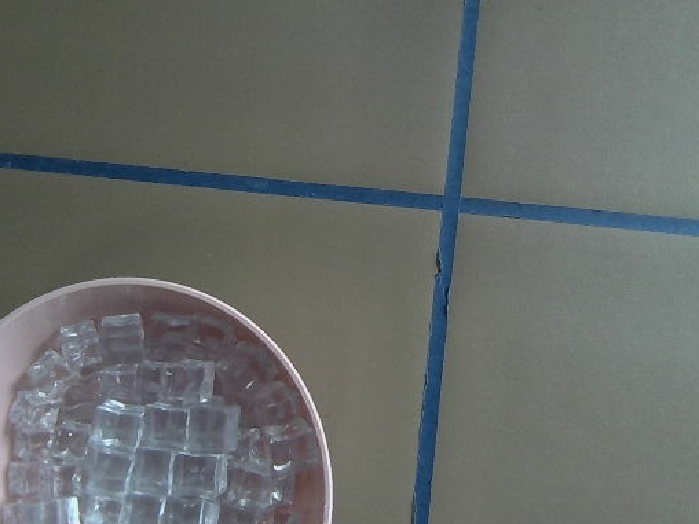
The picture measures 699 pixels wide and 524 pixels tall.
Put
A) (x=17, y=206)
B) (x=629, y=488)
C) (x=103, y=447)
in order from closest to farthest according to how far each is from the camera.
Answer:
(x=103, y=447) < (x=629, y=488) < (x=17, y=206)

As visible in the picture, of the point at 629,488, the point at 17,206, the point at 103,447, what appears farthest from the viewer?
the point at 17,206

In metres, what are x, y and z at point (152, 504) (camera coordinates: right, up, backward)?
(-0.105, -0.129, -0.339)

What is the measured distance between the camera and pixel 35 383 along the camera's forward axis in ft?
1.155

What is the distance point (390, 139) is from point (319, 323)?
12.6 cm

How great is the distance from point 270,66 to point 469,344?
0.720 ft

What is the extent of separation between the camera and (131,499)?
0.341 metres

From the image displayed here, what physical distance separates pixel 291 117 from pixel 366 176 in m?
0.063

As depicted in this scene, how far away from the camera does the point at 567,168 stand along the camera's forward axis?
15.70 inches

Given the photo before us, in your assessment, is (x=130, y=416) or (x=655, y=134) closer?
(x=130, y=416)

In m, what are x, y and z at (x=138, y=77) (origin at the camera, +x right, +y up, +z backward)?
(-0.139, 0.122, -0.419)

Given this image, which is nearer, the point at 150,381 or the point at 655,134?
the point at 150,381

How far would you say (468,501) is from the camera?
15.18 inches

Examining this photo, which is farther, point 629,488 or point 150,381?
point 629,488

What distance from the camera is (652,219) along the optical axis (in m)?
0.393

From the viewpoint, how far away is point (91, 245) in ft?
1.349

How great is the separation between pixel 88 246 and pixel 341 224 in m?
0.165

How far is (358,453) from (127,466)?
134 mm

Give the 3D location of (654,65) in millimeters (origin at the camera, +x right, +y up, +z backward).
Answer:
(193, 125, -401)

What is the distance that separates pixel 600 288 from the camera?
1.286 ft

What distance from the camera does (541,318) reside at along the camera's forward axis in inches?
15.44

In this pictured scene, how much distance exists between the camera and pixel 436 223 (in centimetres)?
40.0

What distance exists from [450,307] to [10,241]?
0.288 meters
